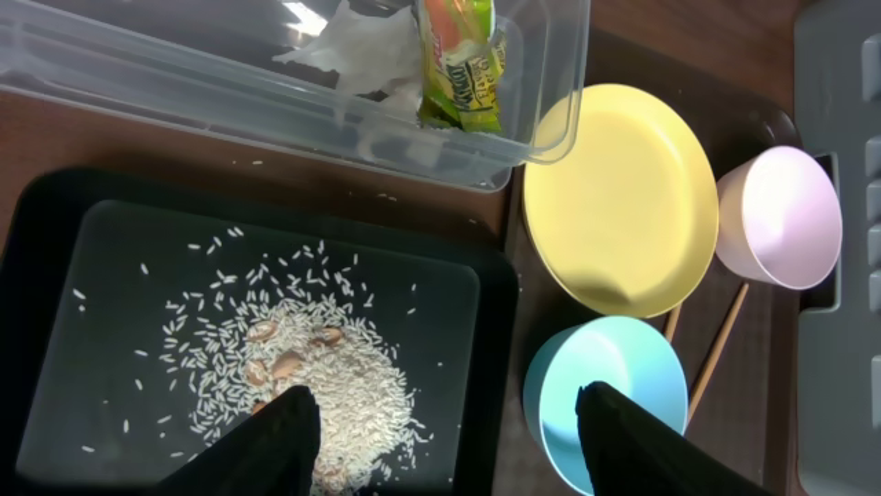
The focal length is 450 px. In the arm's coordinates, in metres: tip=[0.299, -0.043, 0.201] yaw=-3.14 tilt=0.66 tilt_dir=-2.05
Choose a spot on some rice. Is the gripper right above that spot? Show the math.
Rice: pixel (304, 372)
Going straight down, the gripper lands at: (335, 335)
Error right in the image ~ -0.018 m
Error up in the image ~ -0.023 m
Image right, in the arm's axes = (cos(yaw), sin(yaw)) = (cos(-3.14), sin(-3.14)) = (-1.000, -0.002)
Image up, in the arm's axes = (-sin(yaw), cos(yaw)) = (0.002, -1.000)
Move = error right * image right + error up * image up = -0.018 * (-1.000, -0.002) + (-0.023) * (0.002, -1.000) = (0.018, 0.023) m
Goal = tip + move = (0.299, -0.043) + (0.018, 0.023) = (0.317, -0.020) m
Distance to move = sqrt(0.018**2 + 0.023**2) = 0.029 m
Lined up (within 0.02 m)? 0.029 >= 0.02, so no
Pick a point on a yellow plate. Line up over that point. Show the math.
Yellow plate: pixel (627, 194)
Going straight down, the gripper lands at: (335, 335)
Error right in the image ~ 0.230 m
Error up in the image ~ 0.111 m
Image right, in the arm's axes = (cos(yaw), sin(yaw)) = (cos(-3.14), sin(-3.14)) = (-1.000, -0.002)
Image up, in the arm's axes = (-sin(yaw), cos(yaw)) = (0.002, -1.000)
Move = error right * image right + error up * image up = 0.230 * (-1.000, -0.002) + 0.111 * (0.002, -1.000) = (-0.230, -0.111) m
Goal = tip + move = (0.299, -0.043) + (-0.230, -0.111) = (0.069, -0.154) m
Distance to move = sqrt((-0.230)**2 + (-0.111)**2) = 0.255 m
Lined up before moving (within 0.02 m)? 0.255 >= 0.02, so no
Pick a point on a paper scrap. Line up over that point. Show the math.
Paper scrap: pixel (351, 57)
Going straight down, the gripper lands at: (335, 335)
Error right in the image ~ 0.000 m
Error up in the image ~ 0.177 m
Image right, in the arm's axes = (cos(yaw), sin(yaw)) = (cos(-3.14), sin(-3.14)) = (-1.000, -0.002)
Image up, in the arm's axes = (-sin(yaw), cos(yaw)) = (0.002, -1.000)
Move = error right * image right + error up * image up = 0.000 * (-1.000, -0.002) + 0.177 * (0.002, -1.000) = (0.000, -0.177) m
Goal = tip + move = (0.299, -0.043) + (0.000, -0.177) = (0.299, -0.220) m
Distance to move = sqrt(0.000**2 + (-0.177)**2) = 0.177 m
Lined up before moving (within 0.02 m)? 0.177 >= 0.02, so no
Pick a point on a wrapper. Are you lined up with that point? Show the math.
Wrapper: pixel (461, 57)
Going straight down, the gripper lands at: (335, 335)
Error right in the image ~ 0.052 m
Error up in the image ~ 0.155 m
Image right, in the arm's axes = (cos(yaw), sin(yaw)) = (cos(-3.14), sin(-3.14)) = (-1.000, -0.002)
Image up, in the arm's axes = (-sin(yaw), cos(yaw)) = (0.002, -1.000)
Move = error right * image right + error up * image up = 0.052 * (-1.000, -0.002) + 0.155 * (0.002, -1.000) = (-0.052, -0.155) m
Goal = tip + move = (0.299, -0.043) + (-0.052, -0.155) = (0.247, -0.198) m
Distance to move = sqrt((-0.052)**2 + (-0.155)**2) = 0.163 m
Lined up (within 0.02 m)? 0.163 >= 0.02, so no
